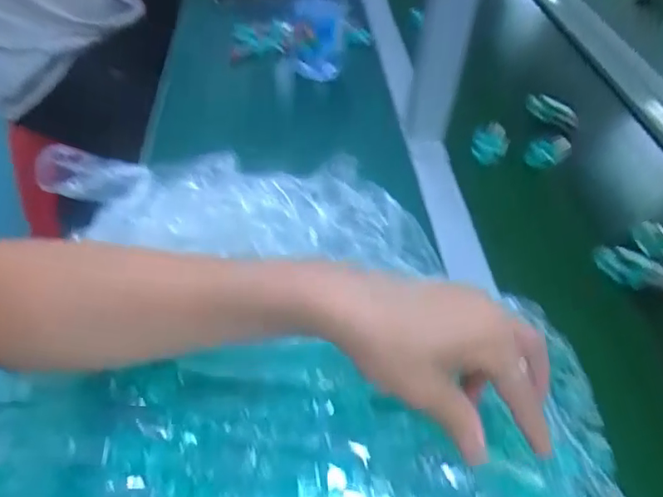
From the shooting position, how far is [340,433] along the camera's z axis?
13.29 inches

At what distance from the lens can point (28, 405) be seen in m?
0.353

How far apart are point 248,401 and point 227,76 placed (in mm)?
653

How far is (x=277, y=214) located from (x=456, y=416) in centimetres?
18.2

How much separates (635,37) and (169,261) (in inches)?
49.81

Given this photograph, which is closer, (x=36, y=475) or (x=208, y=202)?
(x=36, y=475)

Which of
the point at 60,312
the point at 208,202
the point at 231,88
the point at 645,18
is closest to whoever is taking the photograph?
the point at 60,312

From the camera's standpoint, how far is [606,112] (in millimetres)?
1589

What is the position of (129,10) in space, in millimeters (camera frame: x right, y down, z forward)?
(-391, -461, 1067)

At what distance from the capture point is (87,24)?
946mm

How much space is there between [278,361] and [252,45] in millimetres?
549

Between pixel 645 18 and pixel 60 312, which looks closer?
pixel 60 312

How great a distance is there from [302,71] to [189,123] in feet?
1.243

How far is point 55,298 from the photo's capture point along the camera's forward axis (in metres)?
0.311

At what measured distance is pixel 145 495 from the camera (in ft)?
1.017

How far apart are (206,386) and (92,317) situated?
0.086m

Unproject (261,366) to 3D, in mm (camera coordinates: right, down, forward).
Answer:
(-46, 77, 360)

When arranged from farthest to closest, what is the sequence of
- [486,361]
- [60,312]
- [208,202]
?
[208,202], [60,312], [486,361]

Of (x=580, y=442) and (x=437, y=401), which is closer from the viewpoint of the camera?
(x=437, y=401)

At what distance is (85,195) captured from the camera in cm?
40.4

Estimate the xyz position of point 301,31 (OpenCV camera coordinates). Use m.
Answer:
(-0.041, -0.291, 0.741)

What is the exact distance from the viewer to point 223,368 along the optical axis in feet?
1.173

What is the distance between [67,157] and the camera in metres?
0.359
